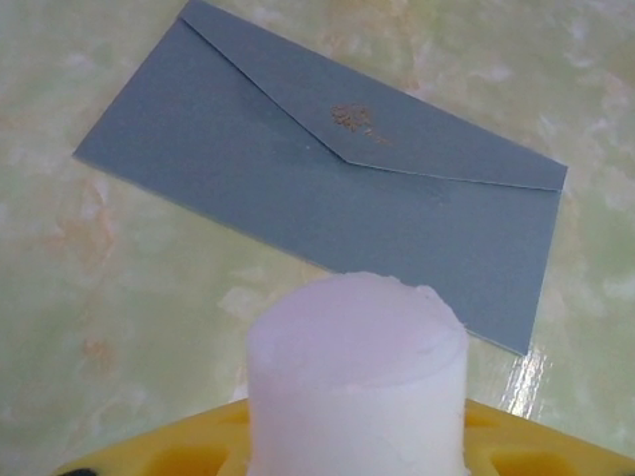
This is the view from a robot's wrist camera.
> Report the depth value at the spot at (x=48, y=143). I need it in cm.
23.6
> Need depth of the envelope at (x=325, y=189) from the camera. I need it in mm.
248
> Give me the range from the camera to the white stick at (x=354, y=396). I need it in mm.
50
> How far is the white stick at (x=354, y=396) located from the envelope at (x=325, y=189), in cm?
20.2
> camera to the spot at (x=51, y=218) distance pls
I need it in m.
0.224
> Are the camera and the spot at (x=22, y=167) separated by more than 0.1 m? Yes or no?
Yes
